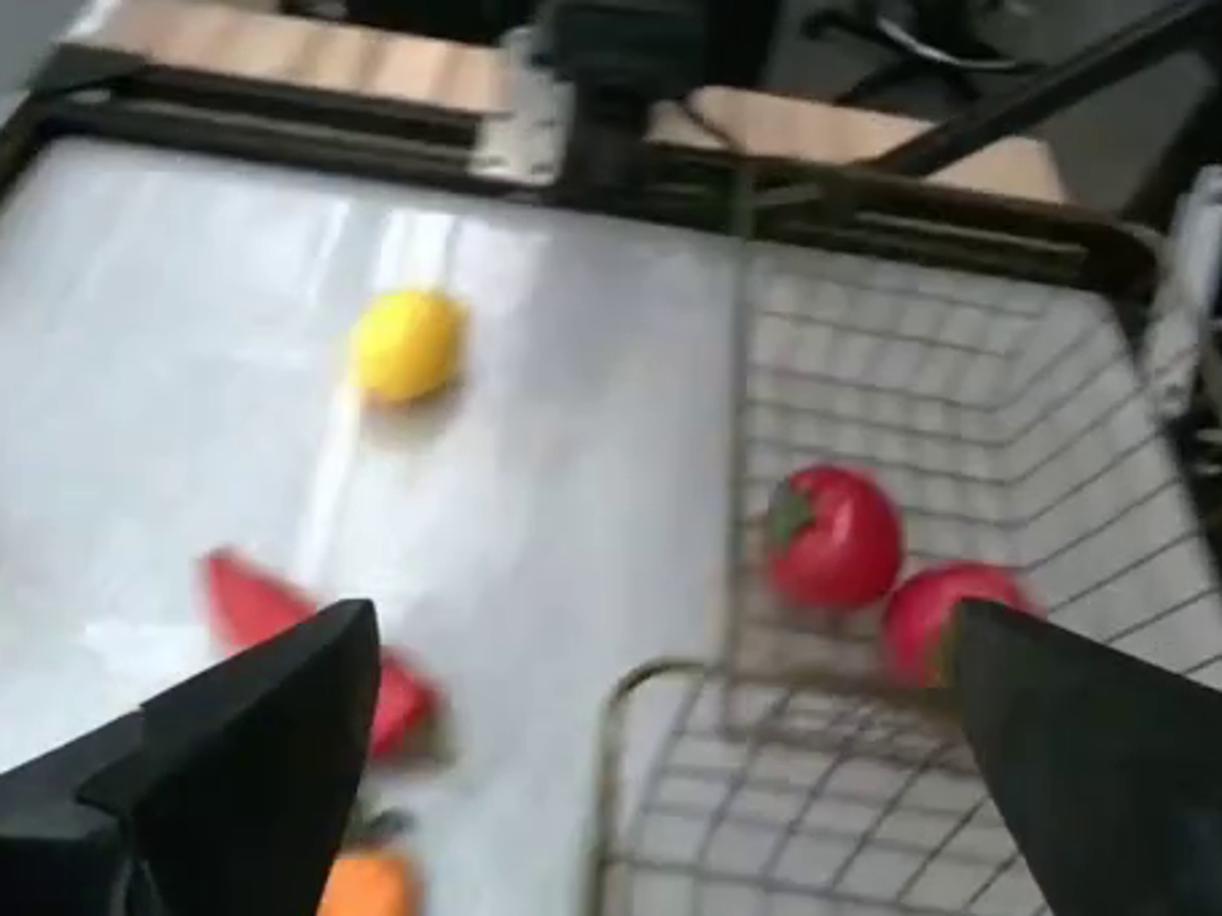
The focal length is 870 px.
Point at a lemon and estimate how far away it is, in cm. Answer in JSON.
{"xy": [404, 347], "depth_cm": 44.0}
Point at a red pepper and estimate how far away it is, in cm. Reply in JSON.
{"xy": [261, 605], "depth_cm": 36.5}
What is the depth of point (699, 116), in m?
0.62
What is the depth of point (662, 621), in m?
0.41
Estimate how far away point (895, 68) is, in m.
2.23
